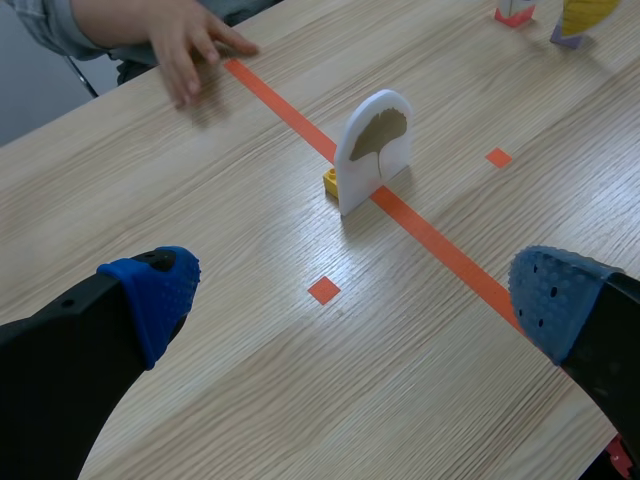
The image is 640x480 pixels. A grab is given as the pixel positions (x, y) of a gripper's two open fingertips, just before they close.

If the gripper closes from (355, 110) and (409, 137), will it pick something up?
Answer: Yes

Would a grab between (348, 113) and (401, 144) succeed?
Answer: Yes

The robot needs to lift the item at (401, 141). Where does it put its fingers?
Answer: [[341, 125], [423, 122]]

